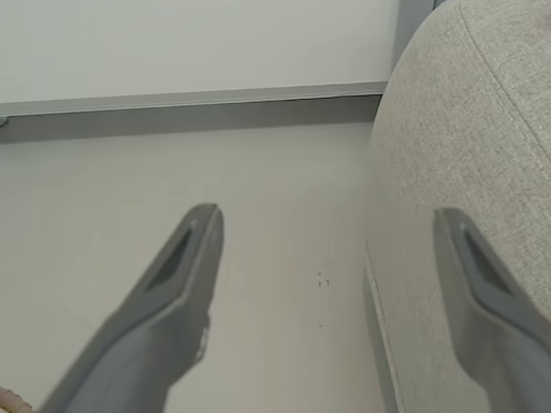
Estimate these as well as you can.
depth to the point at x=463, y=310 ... 0.087 m
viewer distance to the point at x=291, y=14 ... 0.605 m
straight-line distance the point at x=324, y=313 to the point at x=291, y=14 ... 0.341 m
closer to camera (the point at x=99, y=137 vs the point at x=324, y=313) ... The point at x=324, y=313
